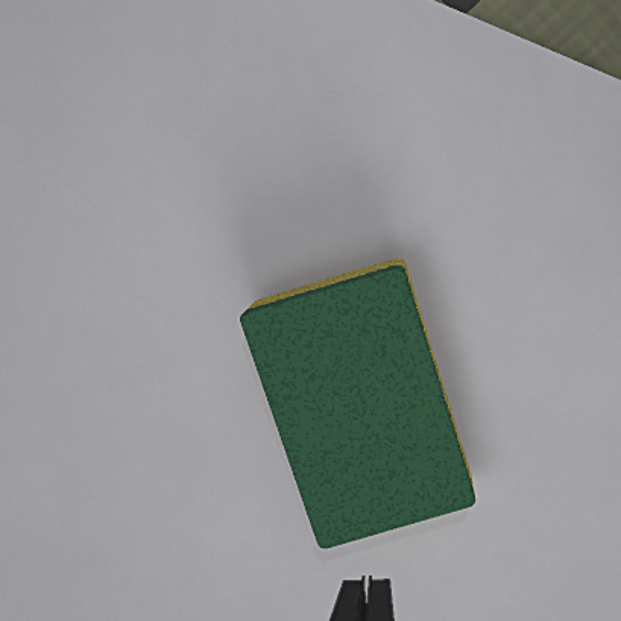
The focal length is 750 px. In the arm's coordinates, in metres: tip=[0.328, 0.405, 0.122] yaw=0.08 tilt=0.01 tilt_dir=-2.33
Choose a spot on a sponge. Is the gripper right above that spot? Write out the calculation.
Sponge: pixel (359, 403)
Going straight down, the gripper lands at: (390, 371)
Offset right in the image ≈ -0.013 m
Offset up in the image ≈ -0.013 m
Image right, in the arm's axes = (cos(yaw), sin(yaw)) = (cos(0.08), sin(0.08)) = (0.997, 0.080)
Image up, in the arm's axes = (-sin(yaw), cos(yaw)) = (-0.080, 0.997)
Move = offset right × image right + offset up × image up = -0.013 × (0.997, 0.080) + (-0.013) × (-0.080, 0.997) = (-0.012, -0.014) m
Target = tip + move = (0.328, 0.405) + (-0.012, -0.014) = (0.316, 0.391) m
Distance to move = √((-0.012)² + (-0.014)²) = 0.018 m
Lined up (within 0.02 m)? 0.018 < 0.02, so yes
